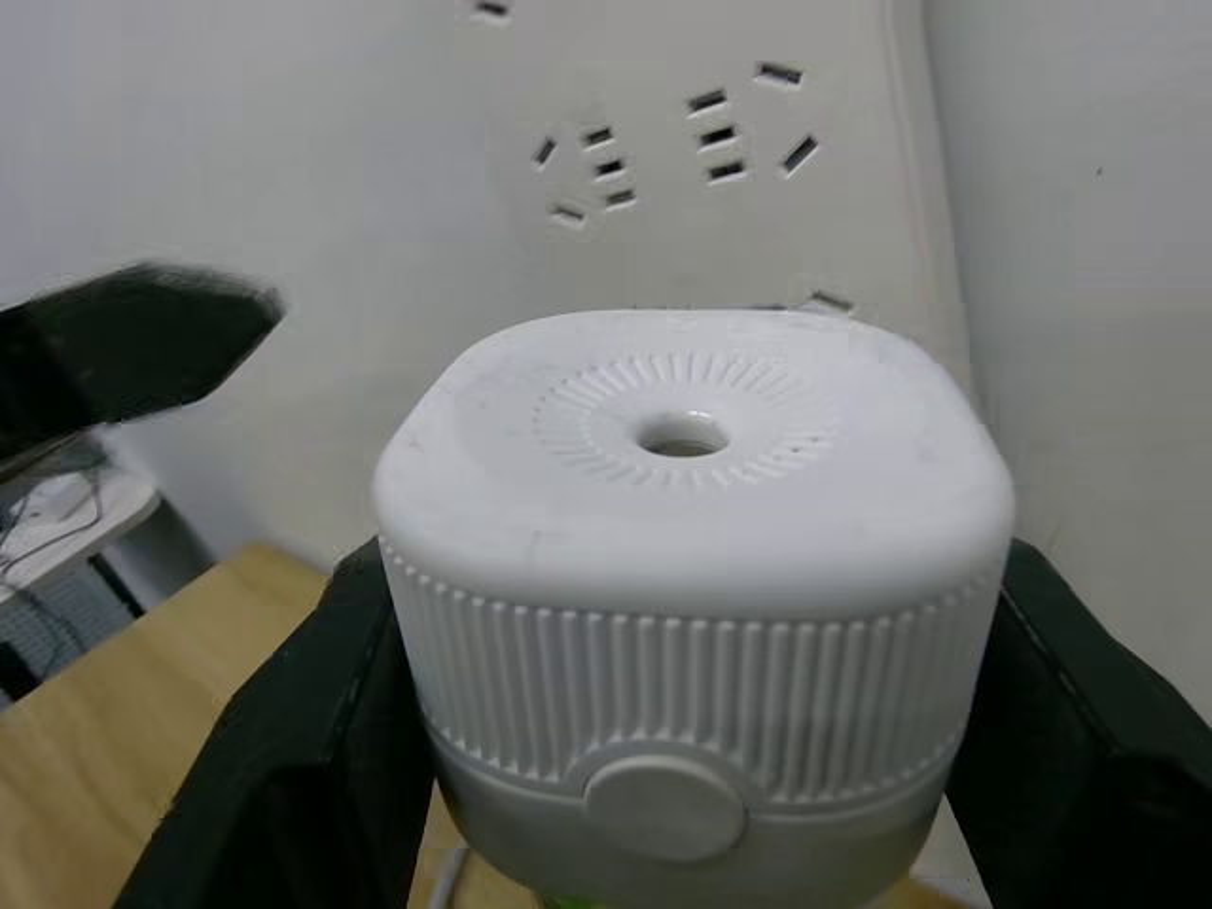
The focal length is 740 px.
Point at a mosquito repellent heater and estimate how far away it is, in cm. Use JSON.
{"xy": [695, 544], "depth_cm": 5.6}
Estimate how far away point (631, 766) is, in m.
0.060
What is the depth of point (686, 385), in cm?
8.1
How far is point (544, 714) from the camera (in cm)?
6.0
